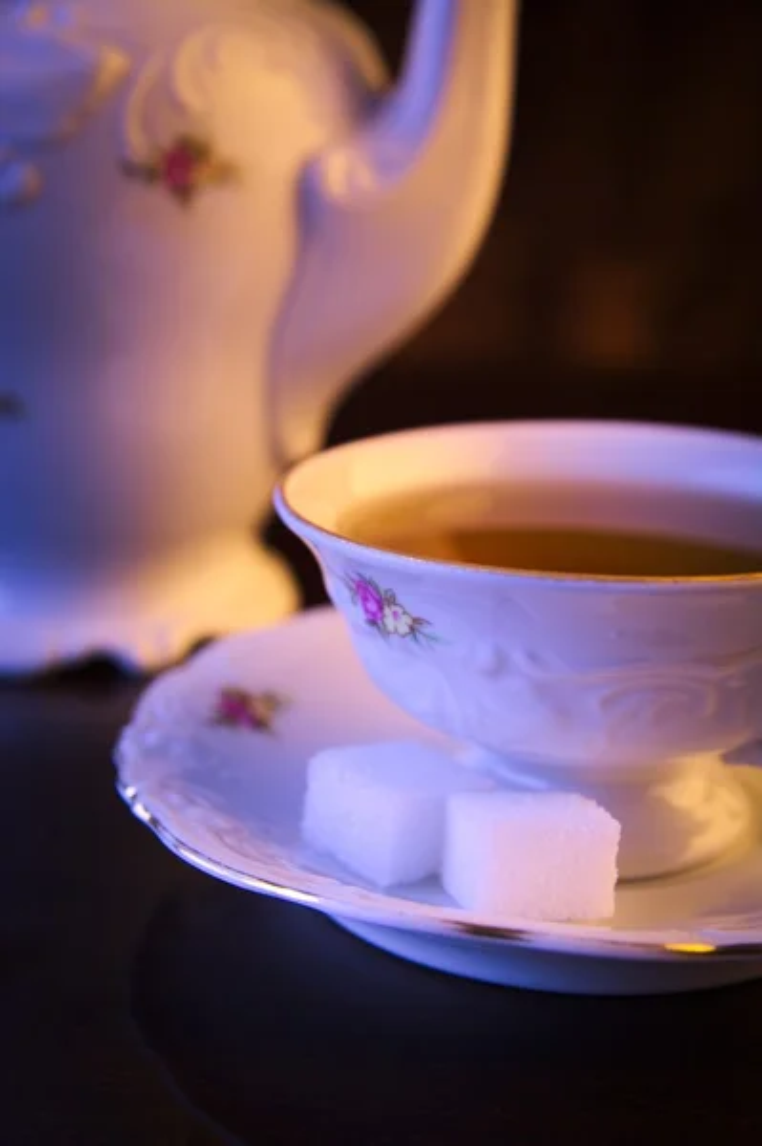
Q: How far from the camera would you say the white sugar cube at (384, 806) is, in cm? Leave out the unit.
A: 24
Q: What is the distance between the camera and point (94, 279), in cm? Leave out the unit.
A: 31
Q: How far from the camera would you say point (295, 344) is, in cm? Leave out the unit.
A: 32
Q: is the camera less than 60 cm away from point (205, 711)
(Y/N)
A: Y
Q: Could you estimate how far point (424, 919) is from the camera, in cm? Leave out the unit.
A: 22
